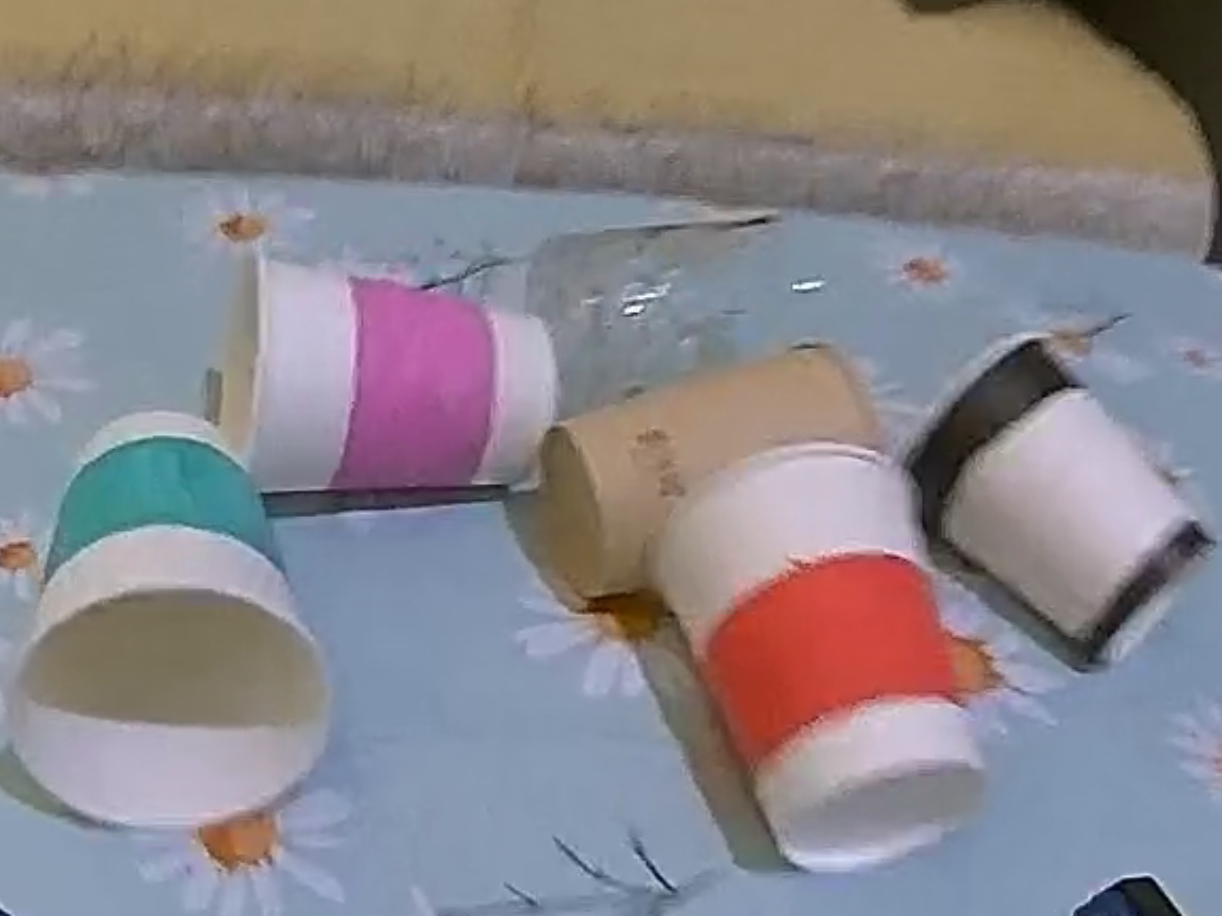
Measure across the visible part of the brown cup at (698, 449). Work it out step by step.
Physical span ≈ 10.5 cm
Edges: (536, 540), (848, 366)
Apparent span = √((848 − 536)² + (540 − 366)²) = 357 px
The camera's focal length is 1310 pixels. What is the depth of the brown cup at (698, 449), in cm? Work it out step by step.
Depth = focal length × physical span ÷ apparent span = 1310 × 10.5 ÷ 357 = 38.5 cm
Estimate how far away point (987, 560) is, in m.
0.41
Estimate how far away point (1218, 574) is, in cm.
44.8
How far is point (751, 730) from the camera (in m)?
0.32
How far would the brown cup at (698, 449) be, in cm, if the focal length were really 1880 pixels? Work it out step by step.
Depth = focal length × physical span ÷ apparent span = 1880 × 10.5 ÷ 357 = 55.3 cm
